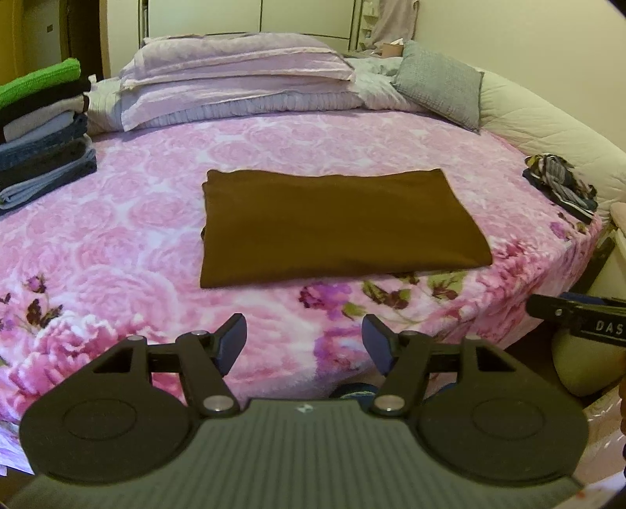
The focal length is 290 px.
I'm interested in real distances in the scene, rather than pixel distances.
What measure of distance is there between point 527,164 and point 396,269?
2.516ft

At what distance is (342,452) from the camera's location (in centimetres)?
4.6

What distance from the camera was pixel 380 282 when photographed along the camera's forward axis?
0.356 meters

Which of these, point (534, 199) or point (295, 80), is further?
point (295, 80)

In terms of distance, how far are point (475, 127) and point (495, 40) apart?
0.637 metres

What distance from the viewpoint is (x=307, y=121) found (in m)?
0.833

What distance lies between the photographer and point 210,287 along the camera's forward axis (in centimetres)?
32.6

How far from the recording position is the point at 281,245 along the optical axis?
37.5cm

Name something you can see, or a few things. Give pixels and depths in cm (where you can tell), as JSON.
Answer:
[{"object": "crumpled striped garment", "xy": [560, 184]}, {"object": "grey cushion", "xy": [442, 86], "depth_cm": 97.0}, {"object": "pink floral bed", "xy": [117, 219], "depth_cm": 41.9}, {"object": "brown garment", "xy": [337, 225], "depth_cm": 41.7}]

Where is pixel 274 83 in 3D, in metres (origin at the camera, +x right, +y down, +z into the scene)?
(-0.088, -0.505, 0.794)

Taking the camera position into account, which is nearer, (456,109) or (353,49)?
(456,109)

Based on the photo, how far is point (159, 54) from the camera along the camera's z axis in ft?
2.056

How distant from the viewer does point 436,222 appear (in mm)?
446

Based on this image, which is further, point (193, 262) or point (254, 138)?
point (254, 138)

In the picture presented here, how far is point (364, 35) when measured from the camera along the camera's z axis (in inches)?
74.23

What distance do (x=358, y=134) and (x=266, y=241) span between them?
1.857 ft

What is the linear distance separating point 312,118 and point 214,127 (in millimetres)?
303

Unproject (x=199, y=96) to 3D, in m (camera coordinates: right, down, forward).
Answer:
(-0.300, -0.438, 0.728)
